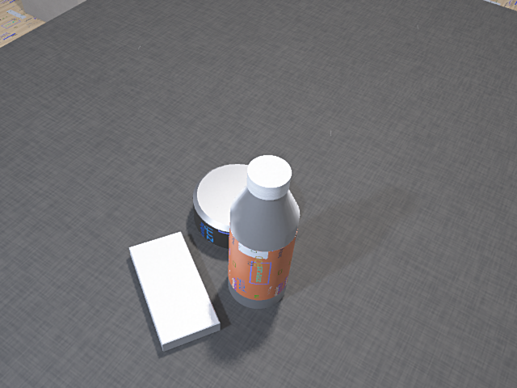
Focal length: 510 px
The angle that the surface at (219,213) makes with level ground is 0°.
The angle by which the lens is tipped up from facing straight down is 41°.
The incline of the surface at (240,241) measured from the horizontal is 90°.
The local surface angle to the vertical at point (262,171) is 90°.
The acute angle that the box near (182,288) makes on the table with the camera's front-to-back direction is 28°.
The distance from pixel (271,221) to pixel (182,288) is 4.7 inches.
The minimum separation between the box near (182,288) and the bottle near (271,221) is 0.8 inches.
